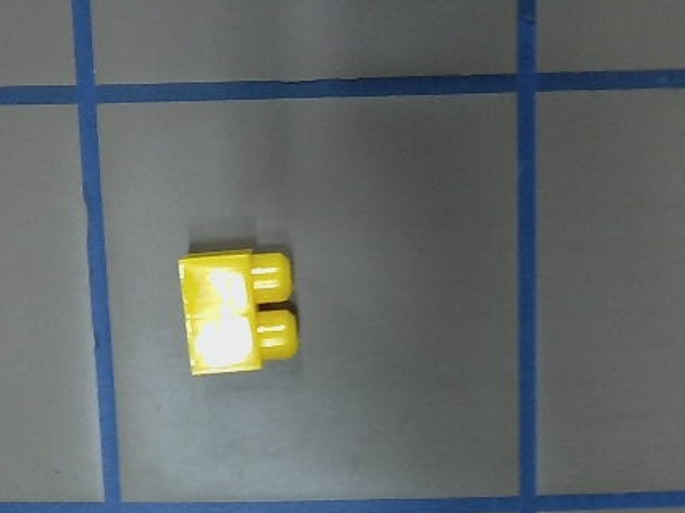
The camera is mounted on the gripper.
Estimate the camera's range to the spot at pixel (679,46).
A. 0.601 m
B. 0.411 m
B
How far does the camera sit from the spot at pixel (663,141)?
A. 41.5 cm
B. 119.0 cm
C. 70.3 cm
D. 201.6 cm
A
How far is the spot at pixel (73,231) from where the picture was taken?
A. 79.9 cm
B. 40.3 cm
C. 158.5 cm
B
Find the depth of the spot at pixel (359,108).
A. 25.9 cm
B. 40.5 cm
B
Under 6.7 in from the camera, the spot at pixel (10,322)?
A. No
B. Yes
A
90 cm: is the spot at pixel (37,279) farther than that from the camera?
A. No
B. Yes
A
